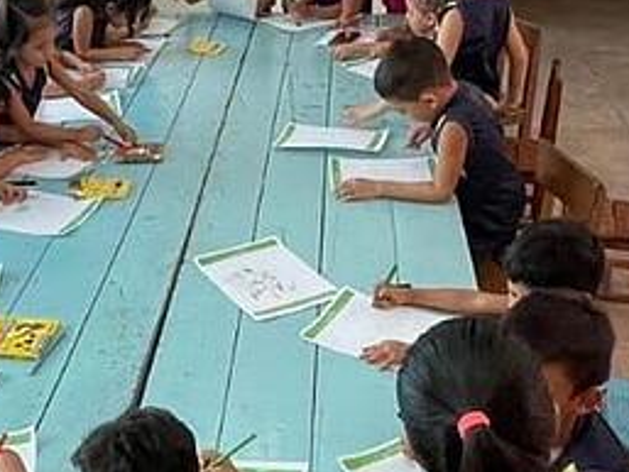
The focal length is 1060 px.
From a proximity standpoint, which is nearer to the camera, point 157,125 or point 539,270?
point 539,270

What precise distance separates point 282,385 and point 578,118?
148 inches

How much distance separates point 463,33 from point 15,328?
6.29 ft

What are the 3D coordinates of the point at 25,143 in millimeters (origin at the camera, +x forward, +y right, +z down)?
(2965, -730, -238)

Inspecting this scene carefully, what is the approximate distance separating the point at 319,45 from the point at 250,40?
0.26 m

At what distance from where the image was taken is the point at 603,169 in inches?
181

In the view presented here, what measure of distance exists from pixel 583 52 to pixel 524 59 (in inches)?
116

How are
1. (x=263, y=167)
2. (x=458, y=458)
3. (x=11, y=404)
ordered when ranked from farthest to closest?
(x=263, y=167) > (x=11, y=404) > (x=458, y=458)

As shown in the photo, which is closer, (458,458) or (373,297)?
(458,458)

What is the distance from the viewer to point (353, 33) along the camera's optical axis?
3916 millimetres

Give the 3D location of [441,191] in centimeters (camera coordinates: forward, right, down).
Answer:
(253, 31, -11)

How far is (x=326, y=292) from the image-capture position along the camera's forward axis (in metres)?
2.15

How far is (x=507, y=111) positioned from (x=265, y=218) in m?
1.22

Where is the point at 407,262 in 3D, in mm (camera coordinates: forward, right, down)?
(2259, 201, 57)

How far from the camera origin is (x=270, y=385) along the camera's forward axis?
1.87 m

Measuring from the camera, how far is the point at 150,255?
233 centimetres

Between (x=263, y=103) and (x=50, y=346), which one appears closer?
(x=50, y=346)

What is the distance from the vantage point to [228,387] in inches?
73.4

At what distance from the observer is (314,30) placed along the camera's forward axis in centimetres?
404

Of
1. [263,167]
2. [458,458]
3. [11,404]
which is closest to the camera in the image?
[458,458]

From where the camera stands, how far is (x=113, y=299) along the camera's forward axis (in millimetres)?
2148

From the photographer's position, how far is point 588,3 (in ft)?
23.9

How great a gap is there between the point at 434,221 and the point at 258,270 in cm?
45
